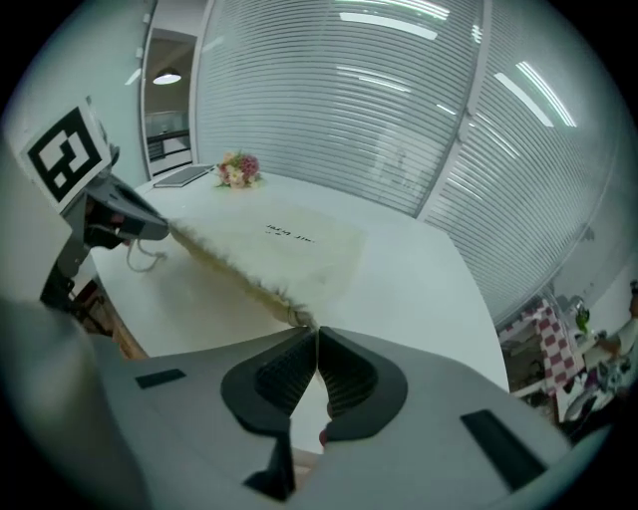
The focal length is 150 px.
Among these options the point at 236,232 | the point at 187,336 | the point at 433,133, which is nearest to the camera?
the point at 187,336

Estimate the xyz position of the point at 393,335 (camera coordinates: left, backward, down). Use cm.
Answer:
(-9.8, -17.0, 10.7)

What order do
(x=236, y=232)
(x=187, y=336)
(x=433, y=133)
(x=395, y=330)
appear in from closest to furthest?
(x=187, y=336) → (x=395, y=330) → (x=236, y=232) → (x=433, y=133)

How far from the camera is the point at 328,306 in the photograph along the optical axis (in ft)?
0.61

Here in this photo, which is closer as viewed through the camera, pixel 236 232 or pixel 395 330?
pixel 395 330

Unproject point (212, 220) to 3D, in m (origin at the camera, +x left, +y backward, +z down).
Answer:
(0.215, -0.266, -0.068)

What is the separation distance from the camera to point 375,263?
10.49 inches

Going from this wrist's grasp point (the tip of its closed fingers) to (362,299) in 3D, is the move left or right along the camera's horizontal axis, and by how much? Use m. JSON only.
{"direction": "right", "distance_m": 0.070}

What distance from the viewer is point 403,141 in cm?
37.7

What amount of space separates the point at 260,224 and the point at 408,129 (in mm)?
522

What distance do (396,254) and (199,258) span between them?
0.36 m

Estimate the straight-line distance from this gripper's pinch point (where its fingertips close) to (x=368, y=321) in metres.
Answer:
0.11

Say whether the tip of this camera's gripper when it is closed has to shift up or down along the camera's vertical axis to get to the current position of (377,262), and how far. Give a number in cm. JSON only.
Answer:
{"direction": "up", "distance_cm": 3.7}

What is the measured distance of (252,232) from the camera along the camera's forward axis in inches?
10.06

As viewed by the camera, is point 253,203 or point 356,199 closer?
point 253,203

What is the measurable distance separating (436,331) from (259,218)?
14.82 inches

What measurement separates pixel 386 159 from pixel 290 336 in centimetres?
55.6

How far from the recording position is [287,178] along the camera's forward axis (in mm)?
523

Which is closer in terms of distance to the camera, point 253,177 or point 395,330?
point 395,330

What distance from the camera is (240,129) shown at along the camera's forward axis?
0.47 meters

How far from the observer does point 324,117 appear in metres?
0.40

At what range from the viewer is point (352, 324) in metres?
0.17

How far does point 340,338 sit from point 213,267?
7.74 inches

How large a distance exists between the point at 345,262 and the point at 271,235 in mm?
137

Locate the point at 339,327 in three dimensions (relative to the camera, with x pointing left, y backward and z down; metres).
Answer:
(-0.025, -0.169, 0.088)

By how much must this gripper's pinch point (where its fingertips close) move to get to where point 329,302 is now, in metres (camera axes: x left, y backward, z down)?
(-0.022, -0.086, 0.011)

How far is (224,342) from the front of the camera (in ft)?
0.42
